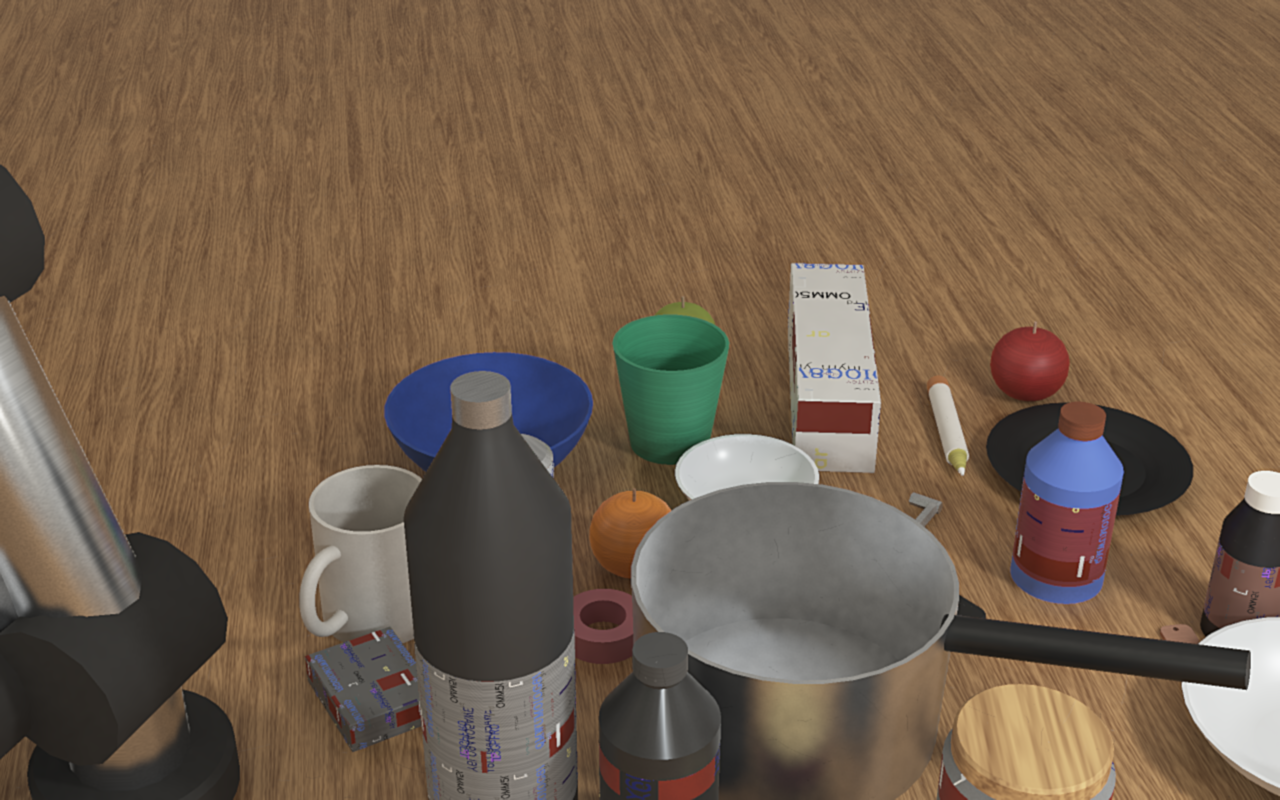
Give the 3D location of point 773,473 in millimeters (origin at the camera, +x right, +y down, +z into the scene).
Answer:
(104, 57, 1321)

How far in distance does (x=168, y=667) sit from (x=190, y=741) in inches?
3.44

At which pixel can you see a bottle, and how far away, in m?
(659, 729), 0.914 m

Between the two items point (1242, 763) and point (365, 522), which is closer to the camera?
point (1242, 763)

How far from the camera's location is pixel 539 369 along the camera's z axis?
138.0 cm

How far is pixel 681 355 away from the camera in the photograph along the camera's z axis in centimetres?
137.3

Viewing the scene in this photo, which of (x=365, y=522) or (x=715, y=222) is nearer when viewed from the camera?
(x=365, y=522)

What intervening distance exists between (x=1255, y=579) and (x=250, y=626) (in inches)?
26.74

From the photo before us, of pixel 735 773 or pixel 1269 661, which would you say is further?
pixel 1269 661

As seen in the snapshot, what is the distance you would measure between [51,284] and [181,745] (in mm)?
726

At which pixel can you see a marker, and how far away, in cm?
[948, 423], 136.7 cm

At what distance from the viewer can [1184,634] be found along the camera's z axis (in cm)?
116.6

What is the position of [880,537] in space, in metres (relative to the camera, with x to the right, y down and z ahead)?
(0.158, 0.090, 1.115)

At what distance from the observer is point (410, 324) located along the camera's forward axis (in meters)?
1.538

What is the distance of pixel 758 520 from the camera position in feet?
3.727

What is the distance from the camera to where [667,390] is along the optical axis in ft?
4.257

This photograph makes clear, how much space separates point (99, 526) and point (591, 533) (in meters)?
0.379

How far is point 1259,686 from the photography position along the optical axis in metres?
1.113

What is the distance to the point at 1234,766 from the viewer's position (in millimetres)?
1020
